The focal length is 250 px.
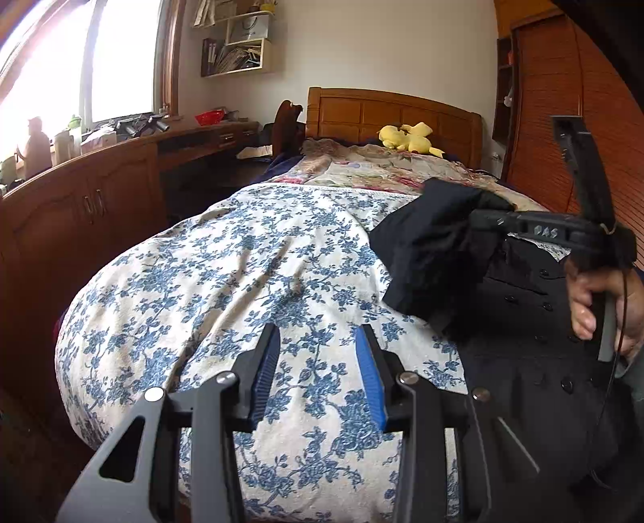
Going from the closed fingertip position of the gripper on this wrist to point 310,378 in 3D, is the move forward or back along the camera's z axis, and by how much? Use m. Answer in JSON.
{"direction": "forward", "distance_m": 0.080}

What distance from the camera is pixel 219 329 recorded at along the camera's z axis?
256 mm

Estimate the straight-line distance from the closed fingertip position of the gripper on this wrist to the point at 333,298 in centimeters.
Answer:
20.3

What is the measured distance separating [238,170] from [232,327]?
1.291 meters

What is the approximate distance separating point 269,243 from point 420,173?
3.783 feet

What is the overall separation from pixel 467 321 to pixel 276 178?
0.843 metres

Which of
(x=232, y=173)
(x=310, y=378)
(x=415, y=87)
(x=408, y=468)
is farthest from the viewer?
(x=415, y=87)

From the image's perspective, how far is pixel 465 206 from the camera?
20.8cm

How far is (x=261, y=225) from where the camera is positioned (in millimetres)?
524

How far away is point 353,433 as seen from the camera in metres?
0.158

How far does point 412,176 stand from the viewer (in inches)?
46.39

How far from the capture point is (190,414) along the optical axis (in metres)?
0.062

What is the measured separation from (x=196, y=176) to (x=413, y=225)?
143.9cm

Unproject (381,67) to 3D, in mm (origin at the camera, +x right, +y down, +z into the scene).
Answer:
(496, -1600, 1447)

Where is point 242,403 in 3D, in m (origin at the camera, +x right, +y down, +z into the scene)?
(-0.024, 0.043, 0.067)

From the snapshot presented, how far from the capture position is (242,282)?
0.342 m

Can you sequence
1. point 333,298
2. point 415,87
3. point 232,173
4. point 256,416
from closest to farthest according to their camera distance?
point 256,416 → point 333,298 → point 232,173 → point 415,87

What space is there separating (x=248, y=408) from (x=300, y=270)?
0.317 m

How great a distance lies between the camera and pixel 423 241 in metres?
0.224

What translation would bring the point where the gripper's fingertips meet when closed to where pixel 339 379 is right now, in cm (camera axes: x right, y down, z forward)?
(1.8, 6.8, 8.0)

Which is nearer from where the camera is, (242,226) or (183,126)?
(242,226)

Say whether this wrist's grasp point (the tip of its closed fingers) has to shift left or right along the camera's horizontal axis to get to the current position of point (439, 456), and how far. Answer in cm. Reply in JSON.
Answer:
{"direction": "right", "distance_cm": 3.0}

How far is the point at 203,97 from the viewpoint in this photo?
1514 mm

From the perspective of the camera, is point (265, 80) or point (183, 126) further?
point (265, 80)

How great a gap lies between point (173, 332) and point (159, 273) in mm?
138

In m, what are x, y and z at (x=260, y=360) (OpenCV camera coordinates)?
(-0.022, 0.035, 0.087)

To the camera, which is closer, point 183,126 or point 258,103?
point 183,126
